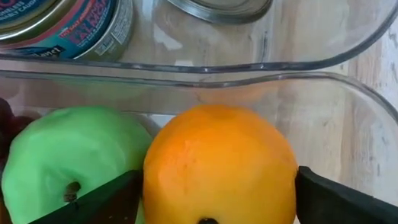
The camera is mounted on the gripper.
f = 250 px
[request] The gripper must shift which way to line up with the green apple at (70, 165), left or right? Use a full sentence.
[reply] The green apple at (70, 165) lies to the gripper's left.
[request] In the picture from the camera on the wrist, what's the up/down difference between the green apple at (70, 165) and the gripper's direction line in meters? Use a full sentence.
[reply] In the wrist camera image, the vertical offset of the green apple at (70, 165) from the gripper's pointing line is 0.007 m up.
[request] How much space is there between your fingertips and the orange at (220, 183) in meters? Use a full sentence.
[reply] Measured from the fingertips, the orange at (220, 183) is 0.025 m away.
